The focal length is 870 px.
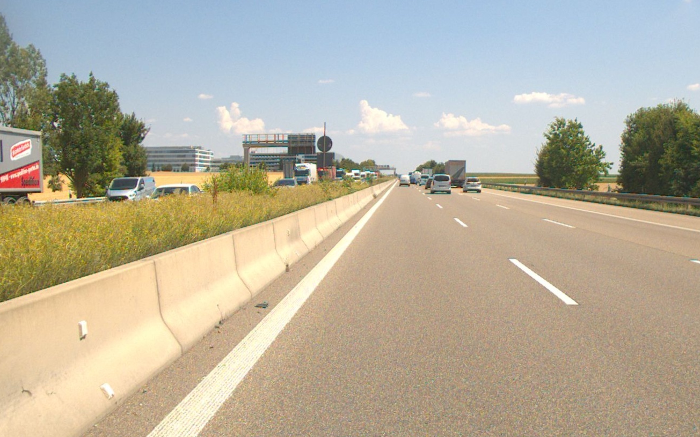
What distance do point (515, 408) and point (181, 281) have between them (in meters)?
3.79

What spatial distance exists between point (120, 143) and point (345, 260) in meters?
61.7

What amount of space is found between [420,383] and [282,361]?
1.37 meters

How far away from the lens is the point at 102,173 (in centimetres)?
7265

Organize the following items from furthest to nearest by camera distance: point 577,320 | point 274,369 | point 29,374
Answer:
point 577,320, point 274,369, point 29,374

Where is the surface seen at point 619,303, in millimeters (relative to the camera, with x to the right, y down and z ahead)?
(3420, 1031, 10848)

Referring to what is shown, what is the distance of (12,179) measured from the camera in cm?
3337

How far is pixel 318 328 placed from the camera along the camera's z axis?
9081 mm

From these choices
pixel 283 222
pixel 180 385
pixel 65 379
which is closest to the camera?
pixel 65 379

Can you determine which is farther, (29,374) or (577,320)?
(577,320)

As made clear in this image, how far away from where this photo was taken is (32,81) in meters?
55.3

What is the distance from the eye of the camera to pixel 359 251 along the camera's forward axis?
61.4 feet

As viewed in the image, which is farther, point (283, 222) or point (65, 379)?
point (283, 222)

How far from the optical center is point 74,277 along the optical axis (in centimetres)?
641

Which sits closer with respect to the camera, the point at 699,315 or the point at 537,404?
the point at 537,404

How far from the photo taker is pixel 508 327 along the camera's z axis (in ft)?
30.1

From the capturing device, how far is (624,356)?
7594 millimetres

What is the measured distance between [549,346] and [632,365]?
109cm

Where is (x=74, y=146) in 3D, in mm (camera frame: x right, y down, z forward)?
(-21444, -5380, 69542)

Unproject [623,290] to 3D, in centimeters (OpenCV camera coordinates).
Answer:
(391, 98, 1219)

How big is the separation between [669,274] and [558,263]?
7.88 feet

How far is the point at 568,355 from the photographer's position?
7.69m

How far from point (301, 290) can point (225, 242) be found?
1978 mm
